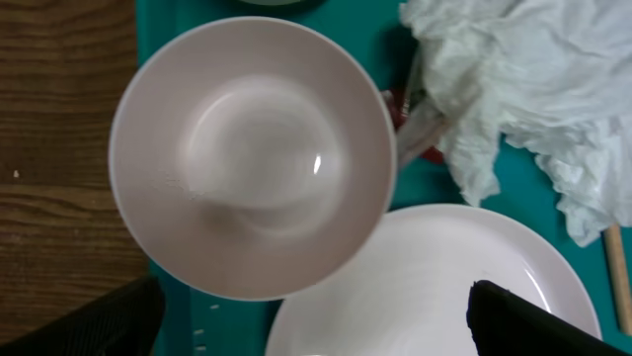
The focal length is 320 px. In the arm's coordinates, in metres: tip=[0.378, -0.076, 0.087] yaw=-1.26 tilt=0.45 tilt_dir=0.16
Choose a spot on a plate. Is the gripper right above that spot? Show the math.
Plate: at (387, 310)
Spot straight below the gripper: (305, 246)
Offset right in the picture ≈ 0.050 m
Offset up in the picture ≈ -0.043 m
Picture right, in the arm's axes = (cos(yaw), sin(yaw)) = (cos(-1.26), sin(-1.26)) = (0.306, -0.952)
Picture up, in the arm's axes = (-sin(yaw), cos(yaw)) = (0.952, 0.306)
Move = offset right · picture right + offset up · picture up = 0.050 · (0.306, -0.952) + (-0.043) · (0.952, 0.306) = (-0.026, -0.061) m
Goal = tip + move = (0.378, -0.076) + (-0.026, -0.061) = (0.352, -0.137) m
Length of the move = √((-0.026)² + (-0.061)²) = 0.066 m
Lined up (within 0.02 m)? 0.066 ≥ 0.02, so no
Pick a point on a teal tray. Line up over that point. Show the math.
Teal tray: at (215, 326)
Spot straight below the gripper: (305, 246)
Offset right in the picture ≈ -0.050 m
Offset up in the picture ≈ -0.053 m
Picture right, in the arm's axes = (cos(yaw), sin(yaw)) = (cos(-1.26), sin(-1.26)) = (0.306, -0.952)
Picture up, in the arm's axes = (-sin(yaw), cos(yaw)) = (0.952, 0.306)
Move = offset right · picture right + offset up · picture up = -0.050 · (0.306, -0.952) + (-0.053) · (0.952, 0.306) = (-0.066, 0.031) m
Goal = tip + move = (0.378, -0.076) + (-0.066, 0.031) = (0.312, -0.045) m
Length of the move = √((-0.066)² + 0.031²) = 0.073 m
Lined up before the move (within 0.02 m)? 0.073 ≥ 0.02, so no
